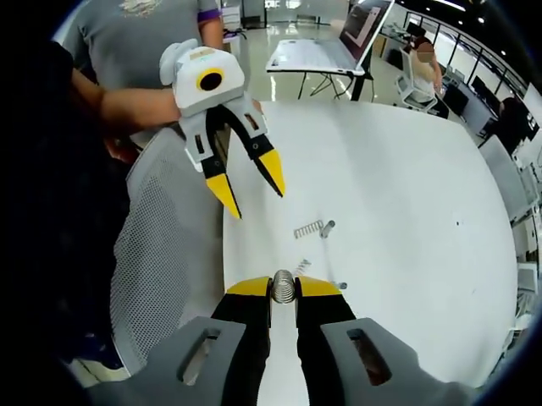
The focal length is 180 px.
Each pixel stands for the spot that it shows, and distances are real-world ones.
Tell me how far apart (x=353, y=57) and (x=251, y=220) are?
0.499 metres

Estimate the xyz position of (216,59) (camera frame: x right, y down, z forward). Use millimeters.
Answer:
(-57, -130, 123)

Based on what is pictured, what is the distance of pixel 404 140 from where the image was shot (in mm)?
437

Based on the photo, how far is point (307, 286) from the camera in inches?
3.68

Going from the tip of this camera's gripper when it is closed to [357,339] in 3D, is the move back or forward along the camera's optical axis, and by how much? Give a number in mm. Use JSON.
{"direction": "back", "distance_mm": 78}

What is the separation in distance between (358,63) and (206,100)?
1.336 ft

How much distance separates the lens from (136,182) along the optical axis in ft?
0.638

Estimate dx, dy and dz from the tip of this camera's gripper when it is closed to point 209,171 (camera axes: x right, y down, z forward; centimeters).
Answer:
(-7.4, -9.0, 4.8)

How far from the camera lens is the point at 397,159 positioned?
400 millimetres

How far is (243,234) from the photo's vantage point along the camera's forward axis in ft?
1.045

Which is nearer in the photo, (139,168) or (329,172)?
(139,168)

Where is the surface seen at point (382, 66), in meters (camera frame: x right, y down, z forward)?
(2.366, -3.015, 2.701)

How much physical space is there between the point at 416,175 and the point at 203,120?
49.7 cm

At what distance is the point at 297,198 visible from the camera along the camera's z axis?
35.1 cm

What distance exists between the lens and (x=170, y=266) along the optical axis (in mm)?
227

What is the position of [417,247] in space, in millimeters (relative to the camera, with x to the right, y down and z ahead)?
(300, 104, 288)

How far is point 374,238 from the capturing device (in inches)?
12.03

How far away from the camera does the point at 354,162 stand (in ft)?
1.286

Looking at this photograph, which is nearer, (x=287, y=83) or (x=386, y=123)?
(x=386, y=123)

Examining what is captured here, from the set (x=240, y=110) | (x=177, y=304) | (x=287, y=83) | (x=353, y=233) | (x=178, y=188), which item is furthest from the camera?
(x=287, y=83)

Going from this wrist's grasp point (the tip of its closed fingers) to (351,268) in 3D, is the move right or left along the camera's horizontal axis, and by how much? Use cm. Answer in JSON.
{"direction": "right", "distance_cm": 12.7}

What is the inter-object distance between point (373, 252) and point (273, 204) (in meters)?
0.215

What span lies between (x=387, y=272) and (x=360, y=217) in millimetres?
124

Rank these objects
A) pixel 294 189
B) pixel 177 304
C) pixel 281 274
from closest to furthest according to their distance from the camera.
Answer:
1. pixel 281 274
2. pixel 177 304
3. pixel 294 189

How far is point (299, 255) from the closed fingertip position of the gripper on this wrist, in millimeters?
180

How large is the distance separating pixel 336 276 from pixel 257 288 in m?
0.233
